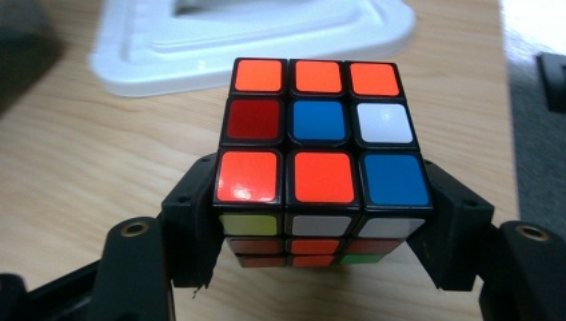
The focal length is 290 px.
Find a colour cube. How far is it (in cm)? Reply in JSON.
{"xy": [321, 166], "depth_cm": 7.4}
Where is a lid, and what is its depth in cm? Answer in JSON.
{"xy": [252, 34], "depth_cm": 21.6}
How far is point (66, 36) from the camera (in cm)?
23.5
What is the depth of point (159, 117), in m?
0.186
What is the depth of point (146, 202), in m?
0.155
